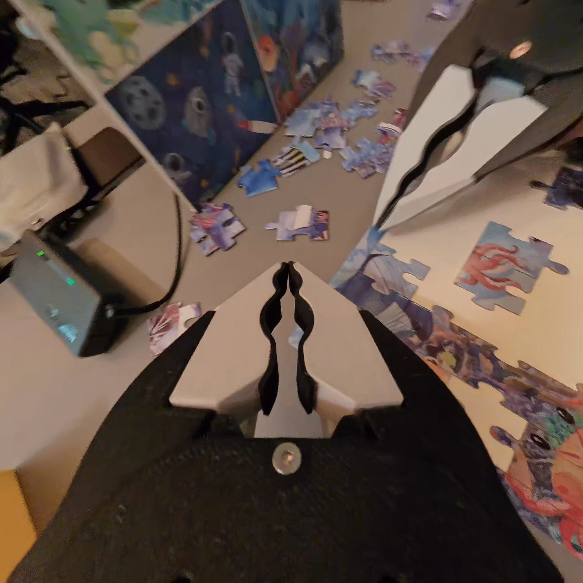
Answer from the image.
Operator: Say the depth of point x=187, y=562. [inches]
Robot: roughly 1.5 inches
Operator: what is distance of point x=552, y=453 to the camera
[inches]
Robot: roughly 5.7 inches
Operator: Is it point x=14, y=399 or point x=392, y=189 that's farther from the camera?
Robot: point x=14, y=399
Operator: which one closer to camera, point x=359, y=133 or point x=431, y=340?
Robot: point x=431, y=340
